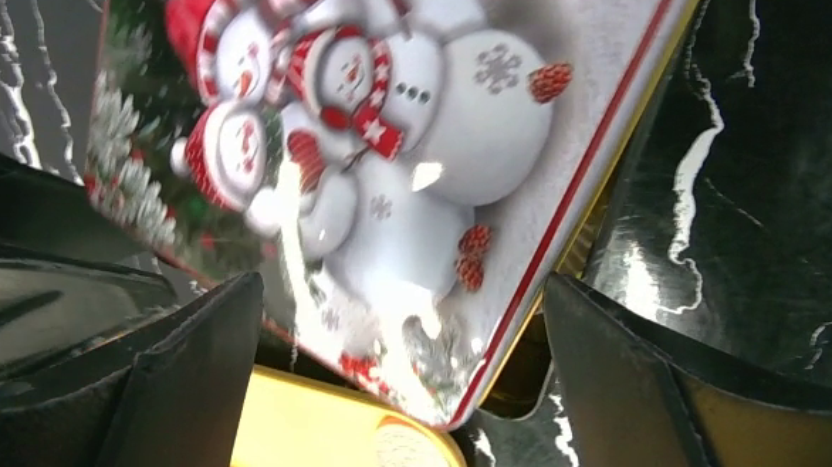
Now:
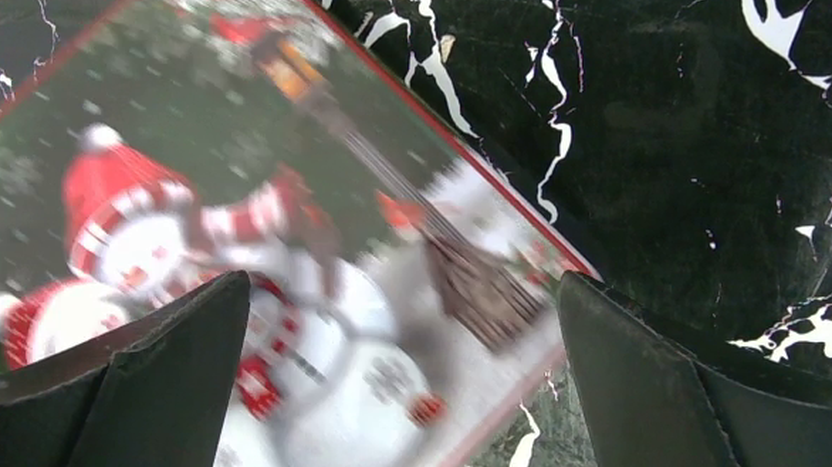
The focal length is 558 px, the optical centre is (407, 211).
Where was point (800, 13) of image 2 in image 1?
out of view
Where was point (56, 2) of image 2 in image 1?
out of view
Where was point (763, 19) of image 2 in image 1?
out of view
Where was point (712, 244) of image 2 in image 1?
out of view
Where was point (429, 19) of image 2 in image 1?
out of view
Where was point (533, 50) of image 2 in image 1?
out of view
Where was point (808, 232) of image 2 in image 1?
out of view
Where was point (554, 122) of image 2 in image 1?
out of view
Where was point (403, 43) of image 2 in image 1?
out of view
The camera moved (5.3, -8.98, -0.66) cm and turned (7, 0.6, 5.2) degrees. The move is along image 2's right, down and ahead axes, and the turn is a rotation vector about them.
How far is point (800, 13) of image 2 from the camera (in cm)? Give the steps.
Match in image 1: out of view, so can't triangulate
Depth by eye ≈ 13.5 cm
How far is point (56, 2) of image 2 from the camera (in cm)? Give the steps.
Match in image 1: out of view, so can't triangulate
Depth by eye ≈ 22.7 cm
